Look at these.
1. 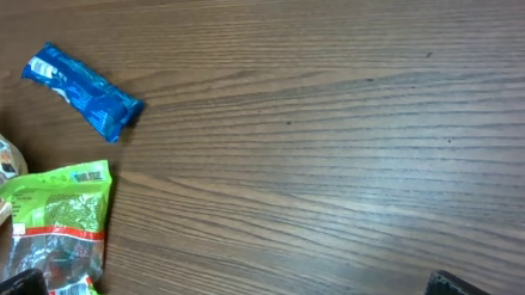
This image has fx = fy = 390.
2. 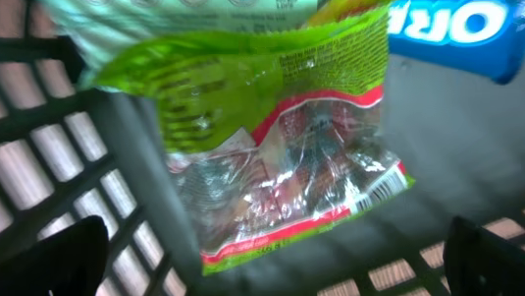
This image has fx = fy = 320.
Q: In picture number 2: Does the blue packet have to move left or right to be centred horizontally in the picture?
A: Left
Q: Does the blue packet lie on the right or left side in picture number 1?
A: Left
